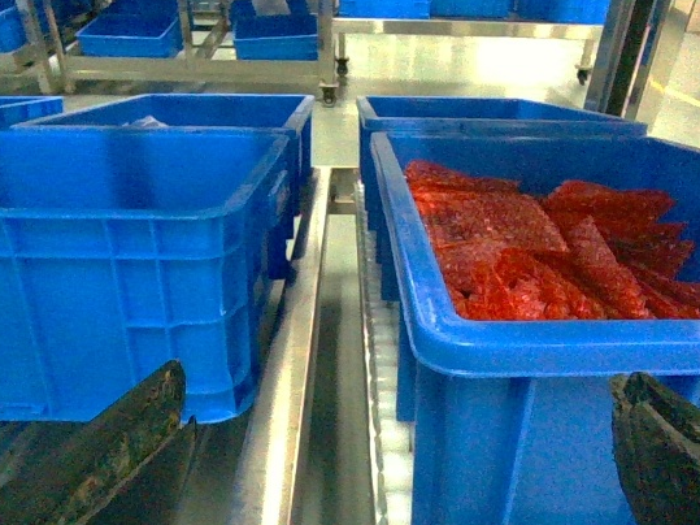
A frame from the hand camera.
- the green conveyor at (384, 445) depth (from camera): No green conveyor in view
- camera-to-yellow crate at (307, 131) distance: Not found
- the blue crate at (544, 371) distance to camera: 18.8 cm
